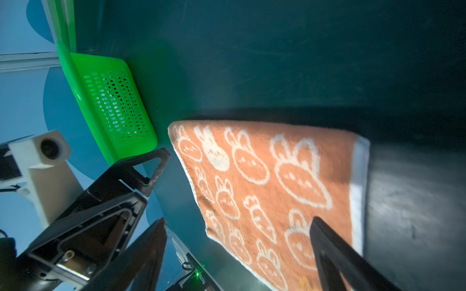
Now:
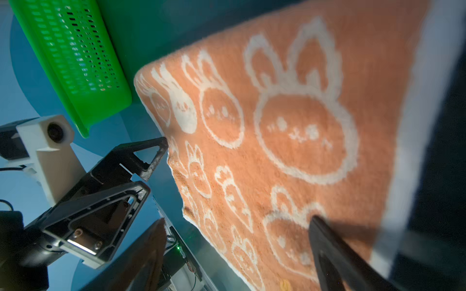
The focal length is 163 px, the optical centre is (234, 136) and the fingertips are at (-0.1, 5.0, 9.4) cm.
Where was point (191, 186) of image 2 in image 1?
[218, 210]
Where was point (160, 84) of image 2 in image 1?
[197, 136]
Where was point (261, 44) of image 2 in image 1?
[281, 139]
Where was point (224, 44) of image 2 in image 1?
[259, 131]
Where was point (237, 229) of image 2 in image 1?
[262, 242]
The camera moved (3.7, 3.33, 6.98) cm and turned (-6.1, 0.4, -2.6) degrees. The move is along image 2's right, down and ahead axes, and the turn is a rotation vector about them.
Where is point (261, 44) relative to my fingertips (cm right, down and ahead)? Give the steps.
Same point in image 1: (281, 139)
Lens distortion: small, but non-square pixels can throw off triangulation
Estimated depth: about 7.5 cm
Right of the camera: about 1.2 cm
Down from the camera: about -3.9 cm
From the fingertips = (right, down, depth) - fingertips = (1.2, -3.9, 7.5) - (-0.1, 5.0, 9.4) = (1.3, -8.9, -1.9) cm
If I closed now, would that point be between the fingertips? no
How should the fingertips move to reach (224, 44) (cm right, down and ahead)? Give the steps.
Same point in image 1: (259, 131)
Lens distortion: small
Corrected for the turn = (259, 131) rotated by (6.1, -0.4, 2.6) degrees = (259, 115)
Shift in y = 115 - 44 = 71 px
Pixels from centre = 115 - 136 = -21 px
Depth = (focal length * move down - pixels from centre * move ahead) / shift = (163 * 3.33 - (-21) * 6.98) / 71 = (542.79 - (-146.58)) / 71 = 689.37 / 71 = 9.7 cm
Right of the camera: about -0.6 cm
Down from the camera: about -5.2 cm
From the fingertips = (right, down, depth) - fingertips = (-0.6, -5.2, 9.7) - (-0.1, 5.0, 9.4) = (-0.5, -10.2, 0.3) cm
If I closed now, would that point be between the fingertips? no
